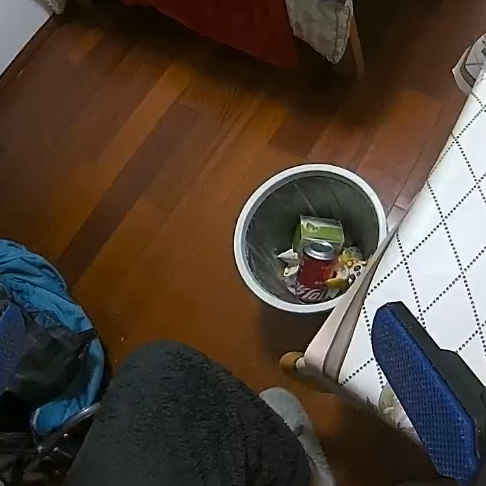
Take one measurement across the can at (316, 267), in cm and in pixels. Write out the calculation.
True span ≈ 8.7 cm
Edge pixels: (314, 288), (321, 240)
Span in pixels = √((321 - 314)² + (288 - 240)²) = 49 px
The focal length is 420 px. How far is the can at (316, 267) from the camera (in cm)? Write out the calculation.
Distance = focal length × true span / span in pixels = 420 × 8.7 / 49 = 74.6 cm
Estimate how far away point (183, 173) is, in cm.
116.7
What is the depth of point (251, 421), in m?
0.461
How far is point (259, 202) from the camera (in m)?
0.721
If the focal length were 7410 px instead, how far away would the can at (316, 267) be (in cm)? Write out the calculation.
Distance = focal length × true span / span in pixels = 7410 × 8.7 / 49 = 1315.7 cm
